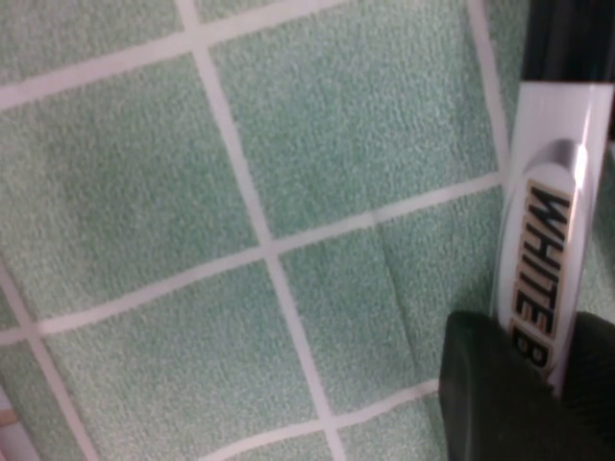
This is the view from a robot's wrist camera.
distance from camera to the pen at (553, 212): 9.8 cm
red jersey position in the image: not in the image
